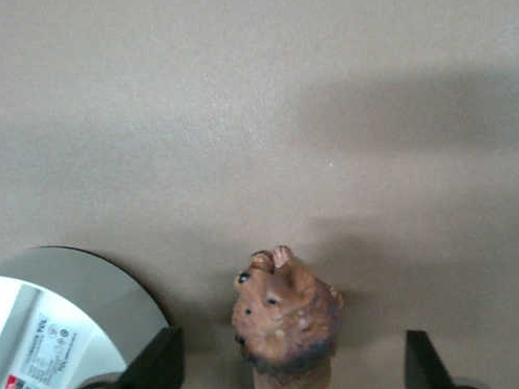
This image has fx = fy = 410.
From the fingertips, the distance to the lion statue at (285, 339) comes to 5.6 centimeters.
